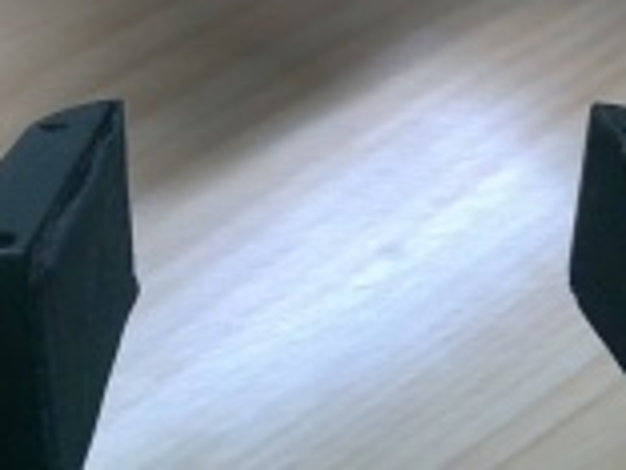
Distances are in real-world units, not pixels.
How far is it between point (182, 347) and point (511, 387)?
0.199 feet

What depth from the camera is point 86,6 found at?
19.3 cm

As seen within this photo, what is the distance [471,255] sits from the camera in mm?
174

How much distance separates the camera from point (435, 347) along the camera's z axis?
0.164 m

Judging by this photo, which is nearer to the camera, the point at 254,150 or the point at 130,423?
the point at 130,423

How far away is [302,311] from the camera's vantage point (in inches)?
6.49

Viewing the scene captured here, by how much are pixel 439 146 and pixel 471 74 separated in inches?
0.86

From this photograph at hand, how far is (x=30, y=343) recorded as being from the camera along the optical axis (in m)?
0.077

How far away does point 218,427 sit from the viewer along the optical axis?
15.4 cm

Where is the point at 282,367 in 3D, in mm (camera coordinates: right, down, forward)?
(-5, 24, 160)

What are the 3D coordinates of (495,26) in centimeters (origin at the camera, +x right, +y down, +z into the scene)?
(4.3, -4.9, 20.2)

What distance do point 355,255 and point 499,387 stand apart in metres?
0.037

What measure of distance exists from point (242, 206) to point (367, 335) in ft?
0.116

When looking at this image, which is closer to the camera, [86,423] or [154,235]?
[86,423]

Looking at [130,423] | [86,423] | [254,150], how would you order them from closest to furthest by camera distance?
1. [86,423]
2. [130,423]
3. [254,150]

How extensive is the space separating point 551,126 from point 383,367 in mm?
69

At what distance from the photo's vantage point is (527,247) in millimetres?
176

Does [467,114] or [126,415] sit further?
[467,114]

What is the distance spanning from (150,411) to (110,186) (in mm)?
64

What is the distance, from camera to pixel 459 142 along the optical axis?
0.186 meters

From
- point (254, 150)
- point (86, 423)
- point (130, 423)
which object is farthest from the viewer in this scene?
point (254, 150)

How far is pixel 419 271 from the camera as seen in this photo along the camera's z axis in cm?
17.1

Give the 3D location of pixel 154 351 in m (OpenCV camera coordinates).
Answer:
(-0.029, 0.021, 0.159)
